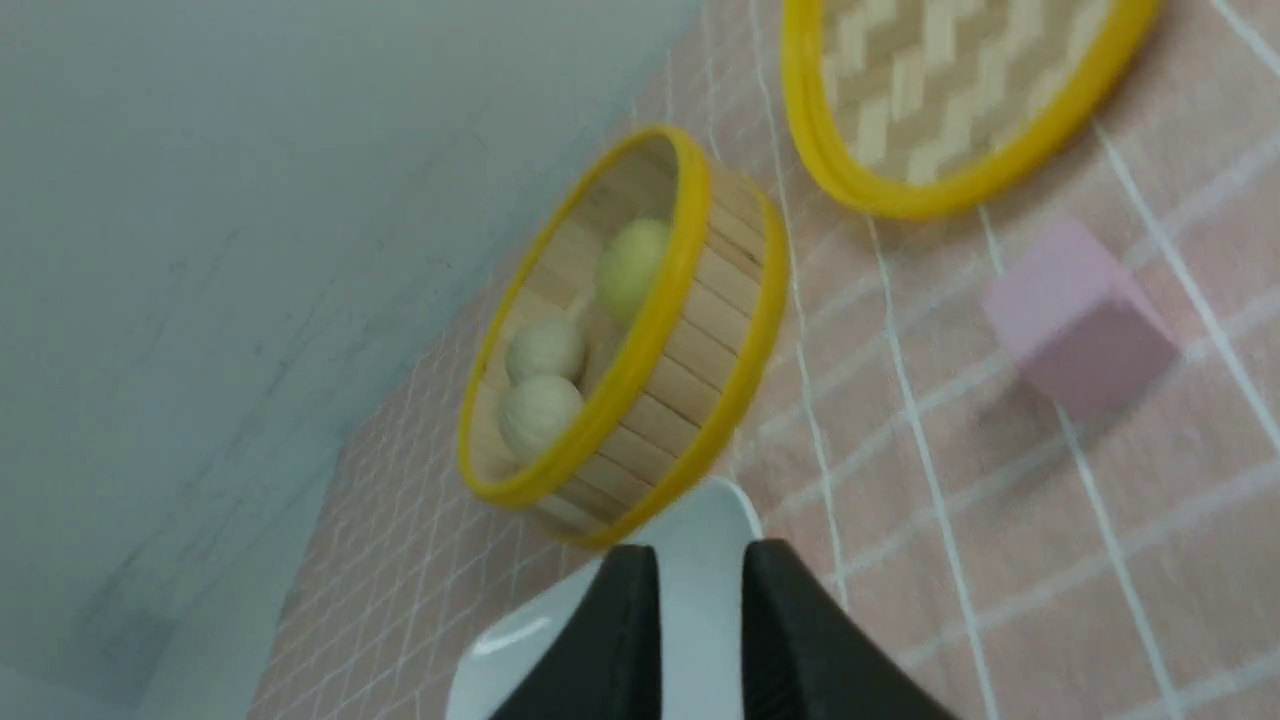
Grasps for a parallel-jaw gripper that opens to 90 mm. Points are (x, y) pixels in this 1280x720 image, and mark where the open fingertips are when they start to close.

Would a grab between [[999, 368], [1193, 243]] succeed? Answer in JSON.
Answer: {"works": true}

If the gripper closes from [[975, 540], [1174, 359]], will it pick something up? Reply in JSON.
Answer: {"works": false, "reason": "finger_hits_object"}

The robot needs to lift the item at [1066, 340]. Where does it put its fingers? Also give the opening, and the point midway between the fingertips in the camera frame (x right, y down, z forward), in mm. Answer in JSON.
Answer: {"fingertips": [[1017, 383], [1191, 270]], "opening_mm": 58, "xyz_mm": [132, -14, 273]}

